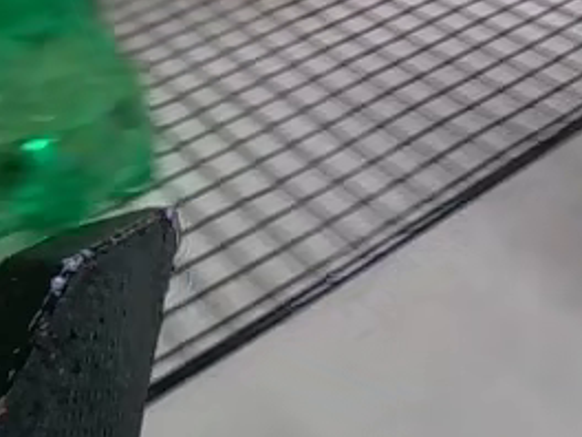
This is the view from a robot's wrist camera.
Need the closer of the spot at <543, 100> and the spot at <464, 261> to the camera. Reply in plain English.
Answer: Comparing the spot at <543, 100> with the spot at <464, 261>, the nearer to the camera is the spot at <464, 261>.
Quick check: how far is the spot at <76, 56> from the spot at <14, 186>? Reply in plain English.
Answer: The segment joining the spot at <76, 56> and the spot at <14, 186> has a length of 3.8 cm.
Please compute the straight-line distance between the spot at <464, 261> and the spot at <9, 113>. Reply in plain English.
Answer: The Euclidean distance from the spot at <464, 261> to the spot at <9, 113> measures 11.6 cm.
